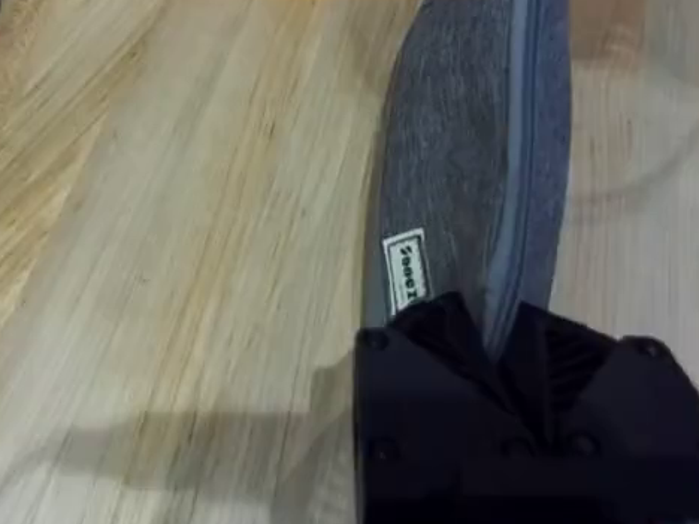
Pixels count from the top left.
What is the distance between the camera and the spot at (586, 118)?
30.8 cm

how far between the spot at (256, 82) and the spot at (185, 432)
18.2 cm

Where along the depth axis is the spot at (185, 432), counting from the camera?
23.4 cm

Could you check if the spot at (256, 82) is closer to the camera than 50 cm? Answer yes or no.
Yes

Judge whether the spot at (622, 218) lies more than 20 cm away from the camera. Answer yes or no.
Yes

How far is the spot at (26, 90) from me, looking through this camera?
27.9 cm

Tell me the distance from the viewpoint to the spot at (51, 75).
28.3 cm

